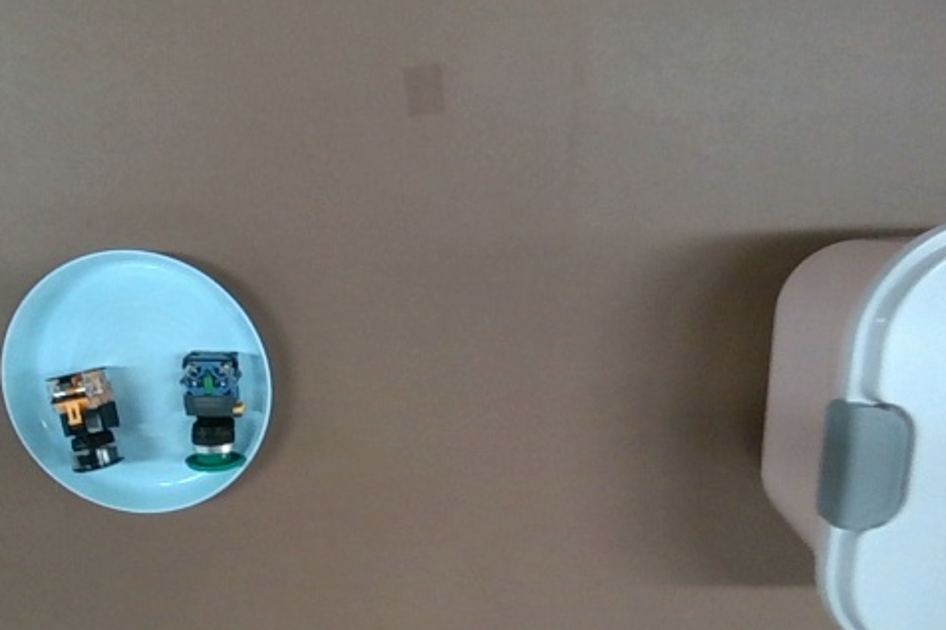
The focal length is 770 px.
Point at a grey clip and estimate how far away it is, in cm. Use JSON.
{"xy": [863, 464], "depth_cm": 37.2}
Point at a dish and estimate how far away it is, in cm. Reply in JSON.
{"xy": [138, 293], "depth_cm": 52.1}
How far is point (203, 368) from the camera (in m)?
0.507
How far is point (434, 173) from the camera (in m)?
0.497
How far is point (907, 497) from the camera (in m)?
0.376
